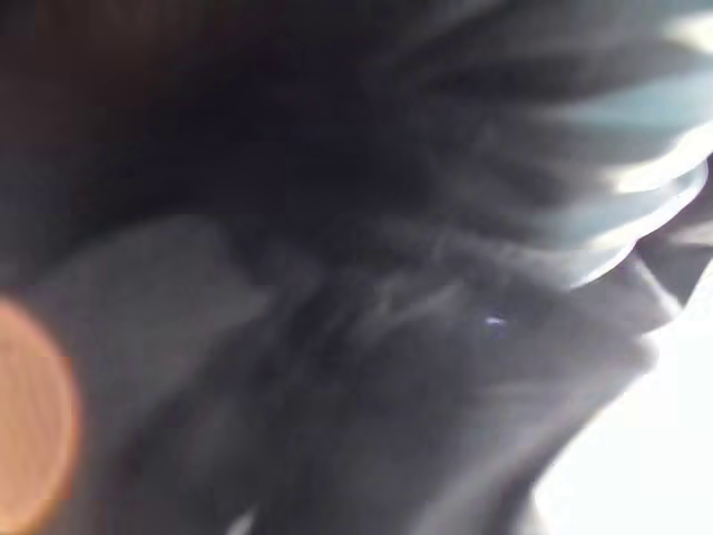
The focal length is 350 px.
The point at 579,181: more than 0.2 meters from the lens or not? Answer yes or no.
No.
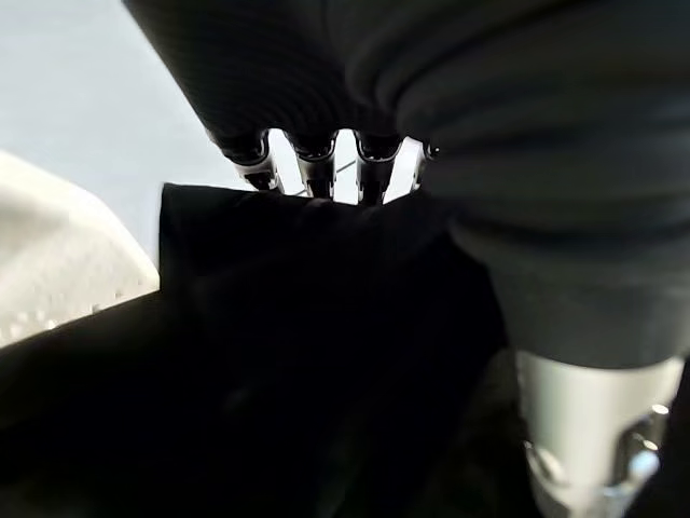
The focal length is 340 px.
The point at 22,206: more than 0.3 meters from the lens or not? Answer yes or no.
No.
